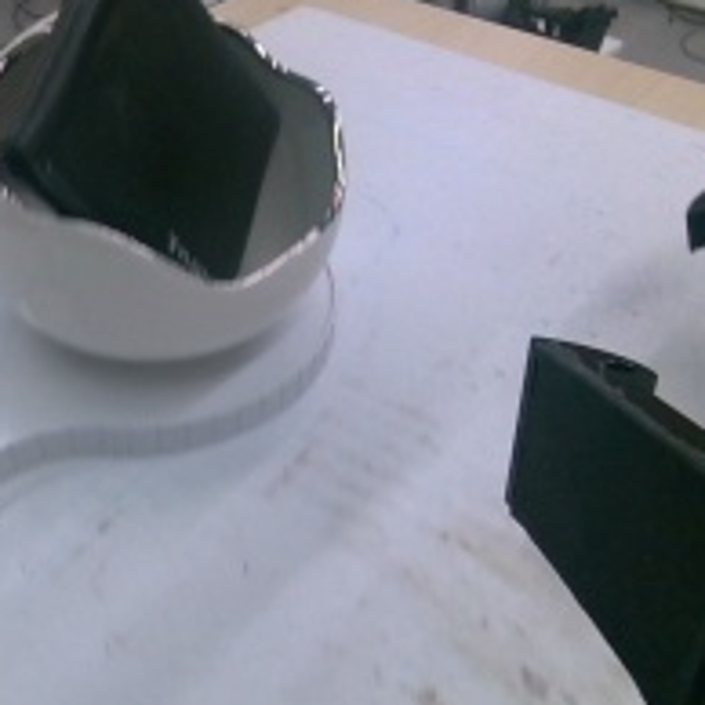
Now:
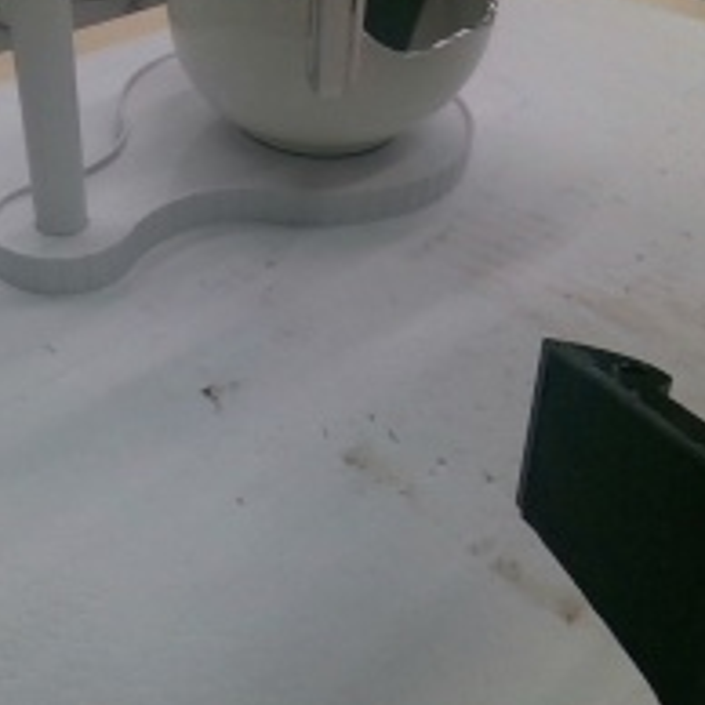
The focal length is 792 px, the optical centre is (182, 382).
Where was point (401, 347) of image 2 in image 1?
[256, 644]
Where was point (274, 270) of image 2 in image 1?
[112, 534]
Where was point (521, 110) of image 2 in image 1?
[394, 245]
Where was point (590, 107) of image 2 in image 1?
[468, 232]
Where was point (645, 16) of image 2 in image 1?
[522, 92]
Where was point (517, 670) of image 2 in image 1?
out of view
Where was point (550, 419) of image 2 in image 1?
on the gripper
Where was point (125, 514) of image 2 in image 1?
out of view
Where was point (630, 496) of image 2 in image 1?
on the gripper
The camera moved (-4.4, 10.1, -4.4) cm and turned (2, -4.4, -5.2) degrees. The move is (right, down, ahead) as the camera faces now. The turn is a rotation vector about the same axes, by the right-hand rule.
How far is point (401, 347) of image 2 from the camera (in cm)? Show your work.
Same point in image 1: (256, 644)
Lens distortion: small
Without the rotation = (256, 644) rotated by (-2, 4.4, 5.2) degrees = (293, 686)
Disparity in y = 686 - 347 = 339 px
Pixels from centre = 686 - 382 = 304 px
Depth = (focal length × move down - pixels from centre × move ahead) / disparity = (792 × 10.1 - 304 × (-4.4)) / 339 = (7999.2 - (-1337.6)) / 339 = 9336.8 / 339 = 27.5 cm
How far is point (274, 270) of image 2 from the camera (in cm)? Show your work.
Same point in image 1: (112, 534)
Lens distortion: small
Without the rotation = (112, 534) rotated by (-2, 4.4, 5.2) degrees = (158, 558)
Disparity in y = 558 - 270 = 288 px
Pixels from centre = 558 - 382 = 176 px
Depth = (focal length × move down - pixels from centre × move ahead) / disparity = (792 × 10.1 - 176 × (-4.4)) / 288 = (7999.2 - (-774.4)) / 288 = 8773.6 / 288 = 30.5 cm
